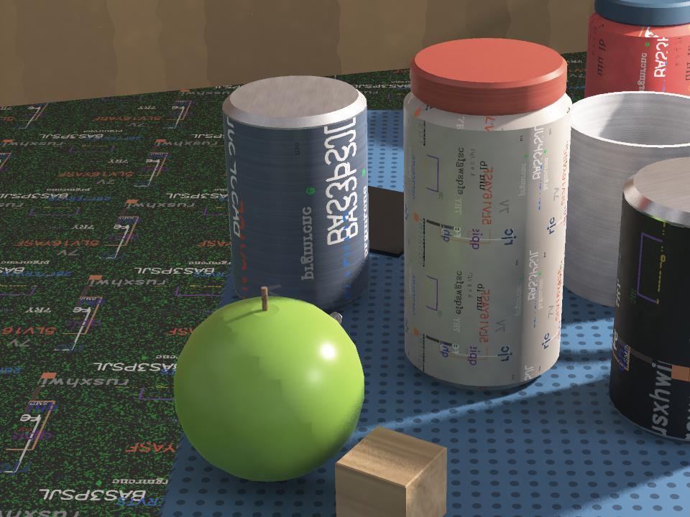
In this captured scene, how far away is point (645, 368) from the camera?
0.607 meters

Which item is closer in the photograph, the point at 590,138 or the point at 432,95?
the point at 432,95

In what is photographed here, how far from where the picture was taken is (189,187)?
3207 mm

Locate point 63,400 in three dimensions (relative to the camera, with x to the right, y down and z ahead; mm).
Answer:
(-476, 240, 2365)

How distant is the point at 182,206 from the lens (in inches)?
122.41

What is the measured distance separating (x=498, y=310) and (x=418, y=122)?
9.4 cm

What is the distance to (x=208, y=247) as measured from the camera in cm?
291.0

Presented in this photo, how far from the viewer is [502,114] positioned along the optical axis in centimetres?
59.9

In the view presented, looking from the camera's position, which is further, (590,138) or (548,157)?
(590,138)

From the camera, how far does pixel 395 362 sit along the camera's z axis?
686 millimetres

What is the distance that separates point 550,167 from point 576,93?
320.2 cm

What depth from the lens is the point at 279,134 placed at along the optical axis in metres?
0.686

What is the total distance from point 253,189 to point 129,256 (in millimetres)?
2209

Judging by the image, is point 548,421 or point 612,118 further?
point 612,118

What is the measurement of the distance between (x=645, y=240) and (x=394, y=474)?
0.148 metres

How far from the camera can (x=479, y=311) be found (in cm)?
63.6

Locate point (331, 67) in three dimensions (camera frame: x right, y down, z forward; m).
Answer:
(-0.037, -0.536, 3.924)
